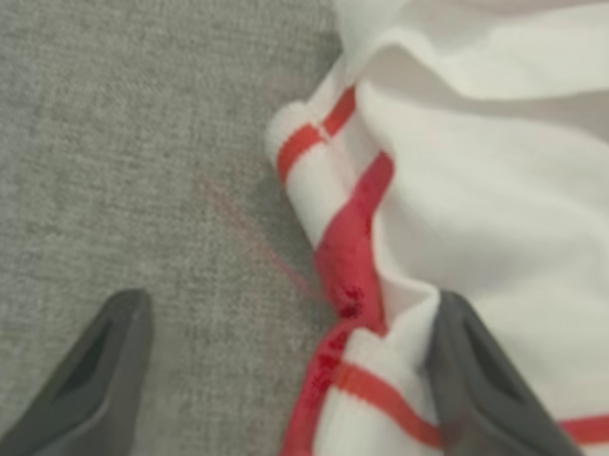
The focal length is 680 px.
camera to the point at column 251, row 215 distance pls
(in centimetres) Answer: 11.0cm.
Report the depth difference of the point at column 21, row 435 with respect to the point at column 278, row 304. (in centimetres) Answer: -3.1cm.
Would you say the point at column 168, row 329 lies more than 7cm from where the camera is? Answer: Yes.
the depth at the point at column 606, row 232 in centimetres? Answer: 10.9cm.
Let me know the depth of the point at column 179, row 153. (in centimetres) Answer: 11.4cm.
